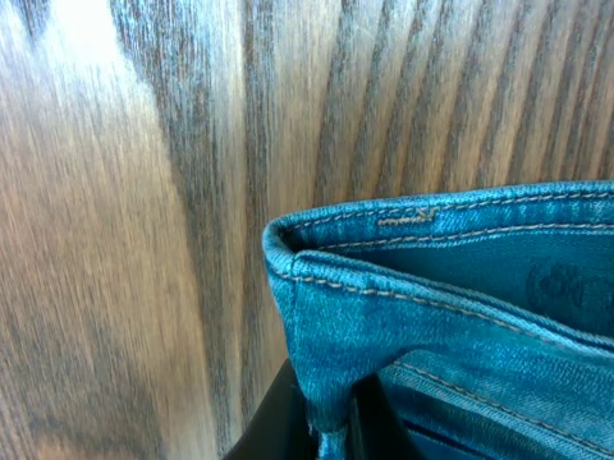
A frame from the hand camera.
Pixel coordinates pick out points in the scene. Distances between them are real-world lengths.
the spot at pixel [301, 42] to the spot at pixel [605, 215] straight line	2.9 inches
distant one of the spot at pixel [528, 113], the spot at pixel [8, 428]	the spot at pixel [8, 428]
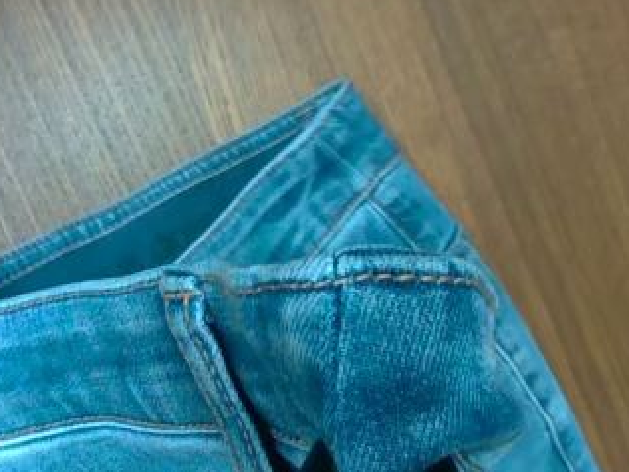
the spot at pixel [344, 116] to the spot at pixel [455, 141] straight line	2.2 inches
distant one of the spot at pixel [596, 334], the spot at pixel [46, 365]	the spot at pixel [596, 334]
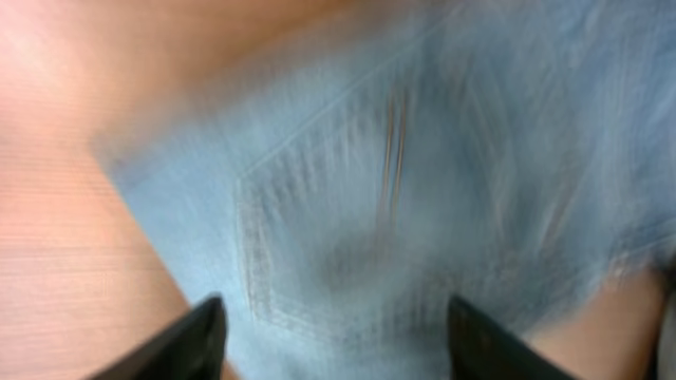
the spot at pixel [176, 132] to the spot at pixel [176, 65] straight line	1.2 inches
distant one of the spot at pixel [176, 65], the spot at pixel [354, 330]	the spot at pixel [354, 330]
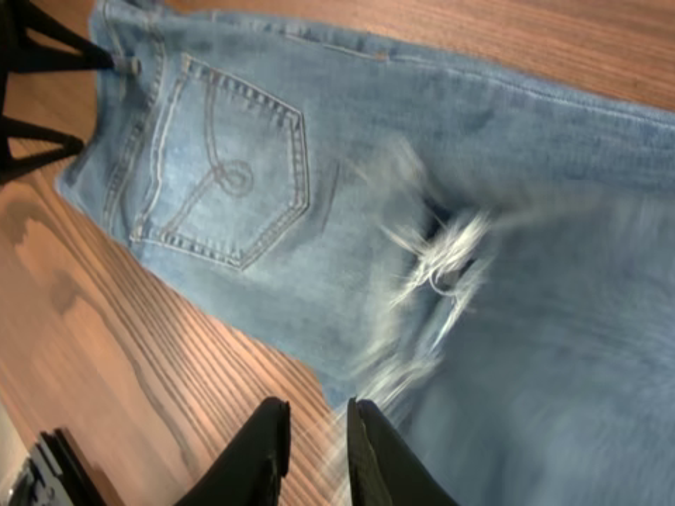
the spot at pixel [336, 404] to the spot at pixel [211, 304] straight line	5.0 inches
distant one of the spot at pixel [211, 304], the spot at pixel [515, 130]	the spot at pixel [211, 304]
